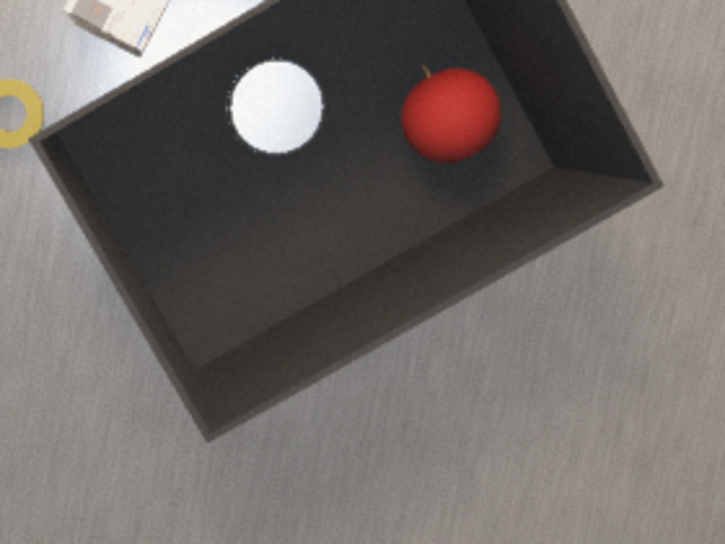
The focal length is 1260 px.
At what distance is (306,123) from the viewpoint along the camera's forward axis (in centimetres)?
109.4

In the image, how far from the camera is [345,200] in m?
1.15

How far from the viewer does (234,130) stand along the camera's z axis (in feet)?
3.57

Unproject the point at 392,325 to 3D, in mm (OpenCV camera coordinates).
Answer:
(20, 39, 958)

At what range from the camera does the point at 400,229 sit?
115.8 cm

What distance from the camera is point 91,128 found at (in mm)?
1095

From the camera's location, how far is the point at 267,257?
1140 millimetres

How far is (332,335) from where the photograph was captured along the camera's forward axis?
101.5 centimetres

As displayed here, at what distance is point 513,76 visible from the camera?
1.13 meters

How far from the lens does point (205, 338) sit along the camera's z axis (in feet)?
3.74
